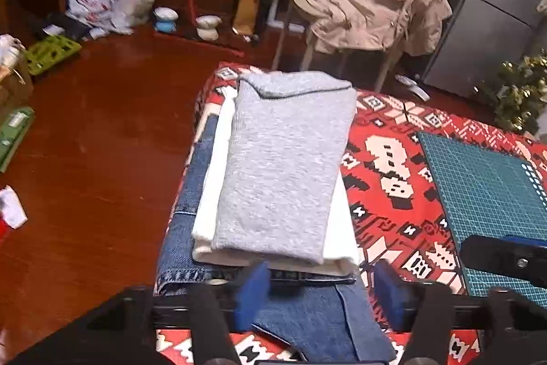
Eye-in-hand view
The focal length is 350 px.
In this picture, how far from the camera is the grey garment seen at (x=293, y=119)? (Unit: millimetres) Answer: The grey garment seen at (x=293, y=119) sits about 319 millimetres away.
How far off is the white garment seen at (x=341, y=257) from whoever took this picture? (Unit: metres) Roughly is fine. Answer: It's about 0.28 metres away.
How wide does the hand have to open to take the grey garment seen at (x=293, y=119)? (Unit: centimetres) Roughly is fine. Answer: My estimate is 10 centimetres.
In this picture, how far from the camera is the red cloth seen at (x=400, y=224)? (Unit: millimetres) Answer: Depth: 419 millimetres.
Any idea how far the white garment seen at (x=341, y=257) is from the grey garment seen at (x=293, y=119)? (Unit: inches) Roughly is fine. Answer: Roughly 5 inches in a straight line.
